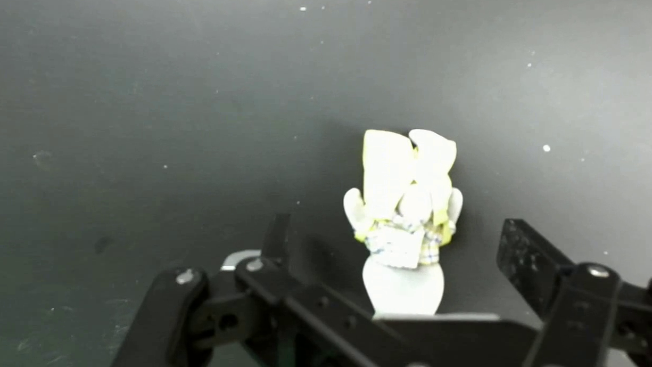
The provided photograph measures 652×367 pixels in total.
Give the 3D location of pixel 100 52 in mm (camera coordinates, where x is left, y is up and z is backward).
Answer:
(105, 60, -181)

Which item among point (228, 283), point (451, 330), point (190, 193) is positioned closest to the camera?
point (451, 330)

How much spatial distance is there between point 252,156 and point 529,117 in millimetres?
125

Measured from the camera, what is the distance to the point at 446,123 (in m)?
0.17

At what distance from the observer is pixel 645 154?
169mm

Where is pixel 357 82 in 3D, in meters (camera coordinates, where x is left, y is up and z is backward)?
(-0.014, 0.045, -0.174)

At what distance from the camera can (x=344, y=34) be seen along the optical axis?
17.2 centimetres

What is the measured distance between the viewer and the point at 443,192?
0.523 feet

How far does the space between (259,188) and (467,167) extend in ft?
0.31

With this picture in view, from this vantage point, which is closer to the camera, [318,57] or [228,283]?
[228,283]

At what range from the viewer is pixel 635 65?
165mm

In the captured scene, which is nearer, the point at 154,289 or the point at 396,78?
the point at 154,289

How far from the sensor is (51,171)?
192 millimetres

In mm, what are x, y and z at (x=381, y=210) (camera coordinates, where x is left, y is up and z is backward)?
(-22, -11, -155)

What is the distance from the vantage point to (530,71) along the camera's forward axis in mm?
168

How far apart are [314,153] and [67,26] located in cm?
12.8

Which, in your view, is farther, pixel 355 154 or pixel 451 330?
pixel 355 154

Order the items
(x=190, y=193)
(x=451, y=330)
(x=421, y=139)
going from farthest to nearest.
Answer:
(x=190, y=193), (x=421, y=139), (x=451, y=330)

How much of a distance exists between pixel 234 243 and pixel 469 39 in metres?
0.14

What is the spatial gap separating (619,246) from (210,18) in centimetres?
21.0

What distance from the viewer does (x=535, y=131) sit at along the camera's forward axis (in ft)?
0.56

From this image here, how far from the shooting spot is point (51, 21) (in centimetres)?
18.1
